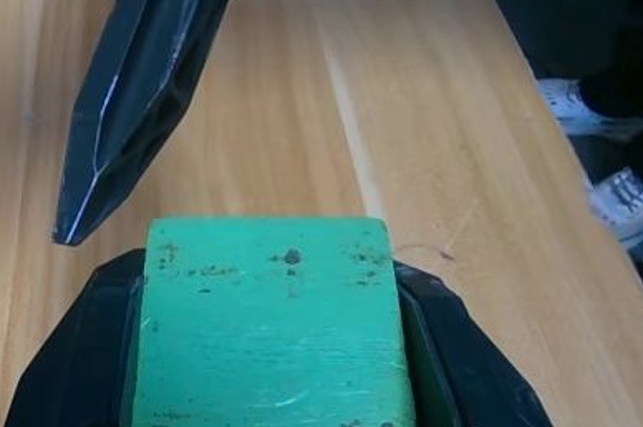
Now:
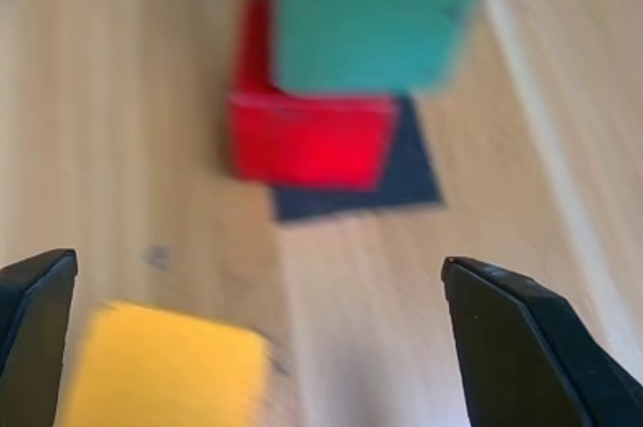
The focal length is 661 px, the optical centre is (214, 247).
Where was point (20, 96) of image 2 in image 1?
out of view
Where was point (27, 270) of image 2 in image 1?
on the gripper
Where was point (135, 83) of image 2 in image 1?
hidden
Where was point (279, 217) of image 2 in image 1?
out of view
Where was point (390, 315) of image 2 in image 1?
out of view
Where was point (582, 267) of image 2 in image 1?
out of view
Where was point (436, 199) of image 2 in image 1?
out of view
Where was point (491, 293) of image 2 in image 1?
on the gripper
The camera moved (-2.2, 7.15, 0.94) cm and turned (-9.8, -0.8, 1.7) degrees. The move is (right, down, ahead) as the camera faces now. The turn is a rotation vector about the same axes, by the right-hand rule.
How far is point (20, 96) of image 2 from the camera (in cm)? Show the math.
Match in image 1: out of view, so can't triangulate
Depth ≈ 22.7 cm
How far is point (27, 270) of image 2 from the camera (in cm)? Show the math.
Match in image 1: it moves with the camera, so can't triangulate
Depth ≈ 10.7 cm
